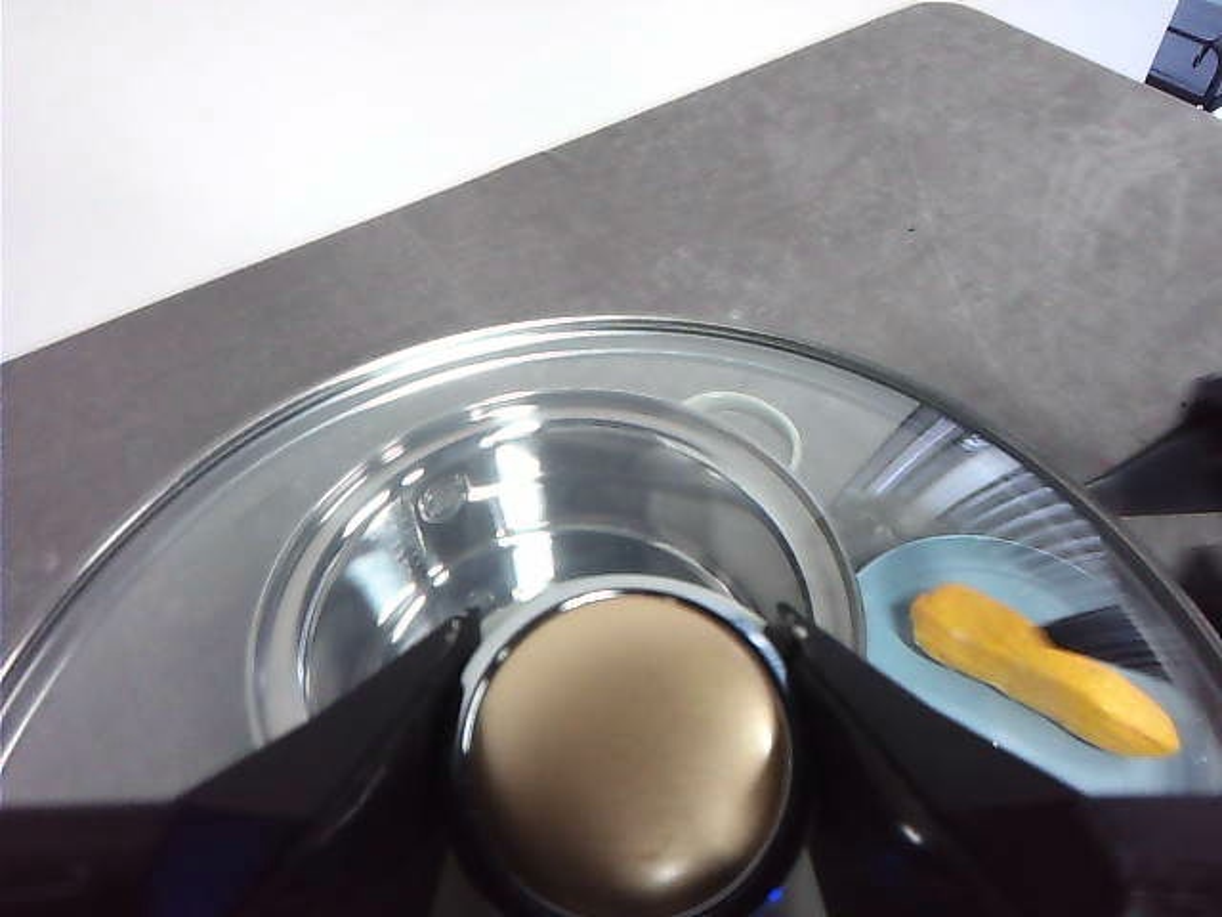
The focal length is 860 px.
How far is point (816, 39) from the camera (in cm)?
92.1
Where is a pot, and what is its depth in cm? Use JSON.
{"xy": [554, 514], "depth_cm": 19.2}
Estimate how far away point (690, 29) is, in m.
0.817
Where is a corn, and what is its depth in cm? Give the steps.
Pixel: (1039, 667)
Edges: (1028, 706), (1059, 647)
Apparent size = √((1059 - 1028)² + (706 - 647)²) = 67 px
Physical size ≈ 3.4 cm
Distance from the camera = focal length · physical size / apparent size = 860 · 3.4 / 67 = 43.6 cm
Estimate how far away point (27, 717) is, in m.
0.151
